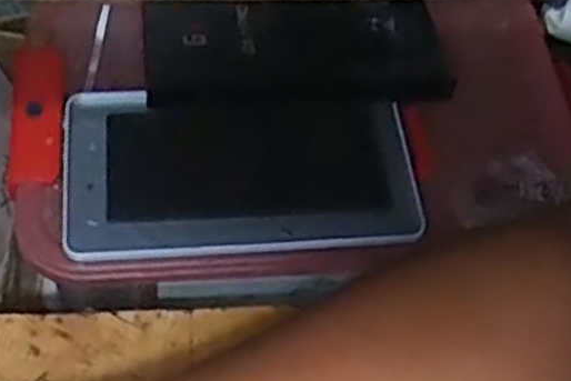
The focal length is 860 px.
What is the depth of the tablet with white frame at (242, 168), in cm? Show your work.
Opposite edges: (61, 177), (416, 177)
Real size ≈ 18.7 cm
Size in the image = 416 - 61 = 355 px
Distance = focal length · real size / size in the image = 860 · 18.7 / 355 = 45.3 cm
